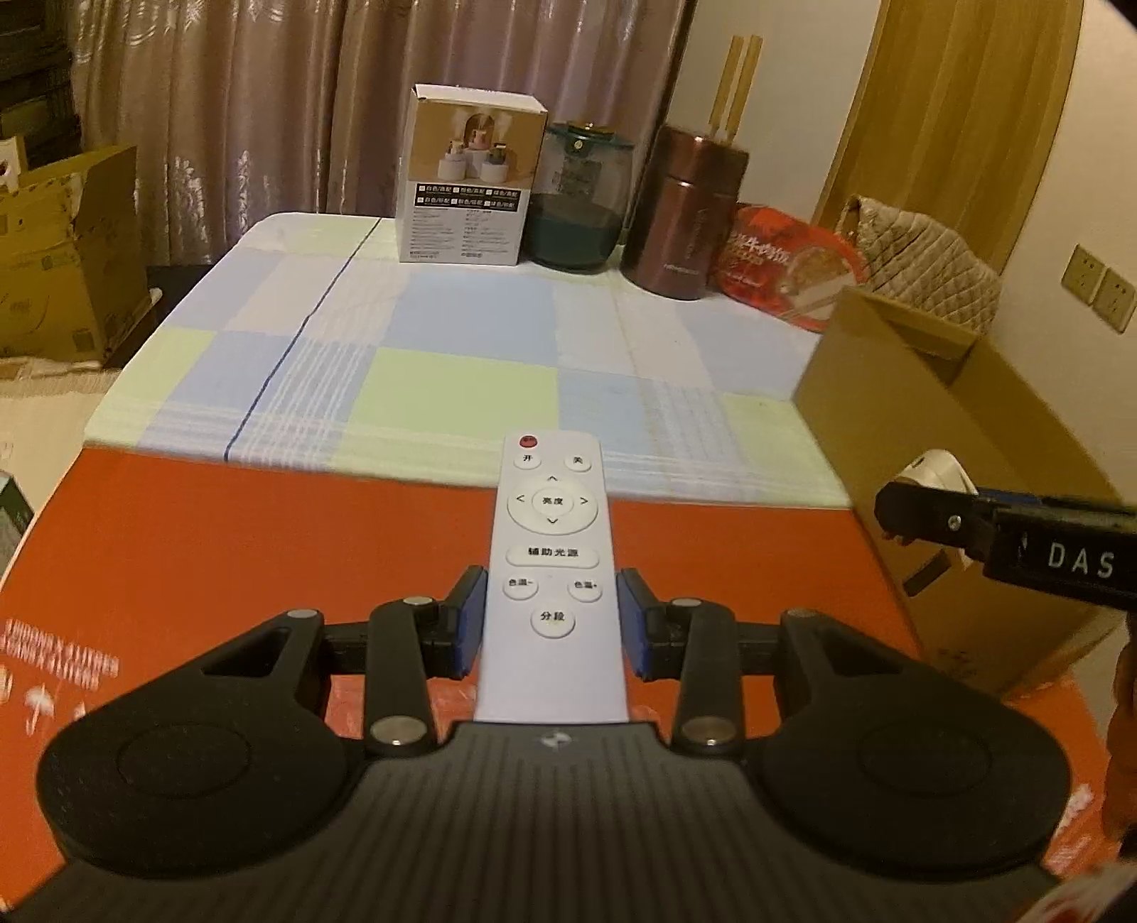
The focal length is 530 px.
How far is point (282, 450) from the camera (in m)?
0.307
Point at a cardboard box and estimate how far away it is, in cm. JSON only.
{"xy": [471, 145], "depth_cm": 45.8}
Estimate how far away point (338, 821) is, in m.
0.043
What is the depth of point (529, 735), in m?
0.061
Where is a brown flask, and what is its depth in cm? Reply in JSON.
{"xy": [693, 177], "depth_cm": 50.8}
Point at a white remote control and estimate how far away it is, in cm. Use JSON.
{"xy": [551, 664], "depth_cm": 12.0}
